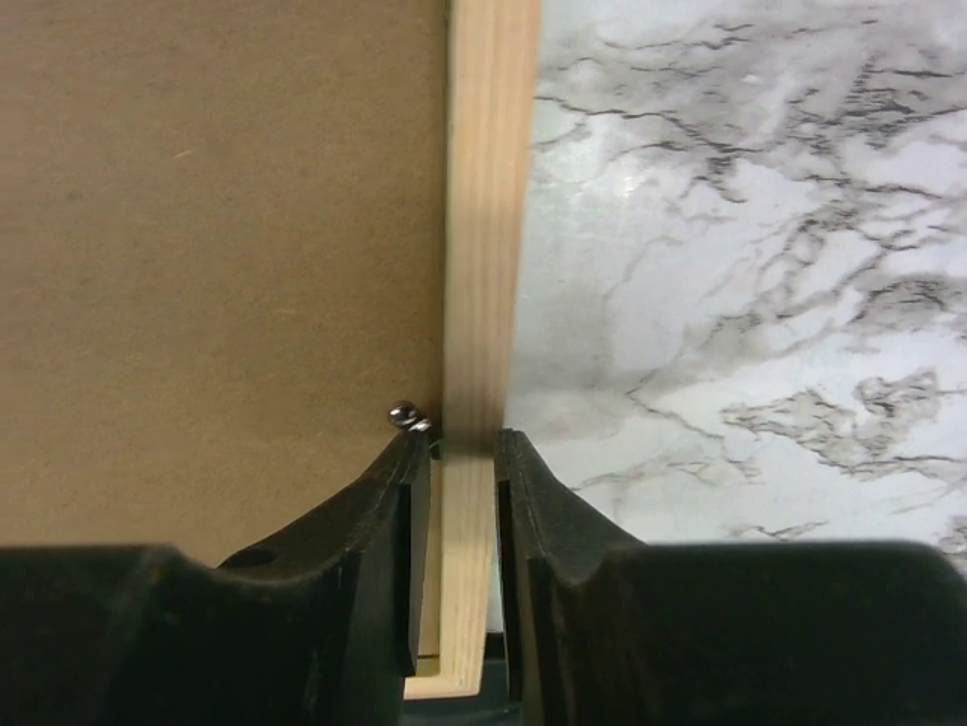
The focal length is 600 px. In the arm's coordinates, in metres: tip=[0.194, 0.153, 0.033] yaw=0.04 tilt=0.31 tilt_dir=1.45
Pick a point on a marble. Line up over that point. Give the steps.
Marble: at (741, 366)
Spot straight below the gripper: (462, 426)
Gap right in the picture ≈ 0.080 m
Gap up in the picture ≈ 0.005 m
Picture right, in the arm's axes = (cos(yaw), sin(yaw)) = (cos(0.04), sin(0.04)) = (0.999, 0.040)
Picture up, in the arm's axes = (-sin(yaw), cos(yaw)) = (-0.040, 0.999)
Move = gap right × picture right + gap up × picture up = 0.080 × (0.999, 0.040) + 0.005 × (-0.040, 0.999) = (0.080, 0.008) m
Target = tip + move = (0.194, 0.153) + (0.080, 0.008) = (0.274, 0.161) m
Length of the move = √(0.080² + 0.008²) = 0.080 m
Lined up before the move (within 0.02 m)? 0.080 ≥ 0.02, so no
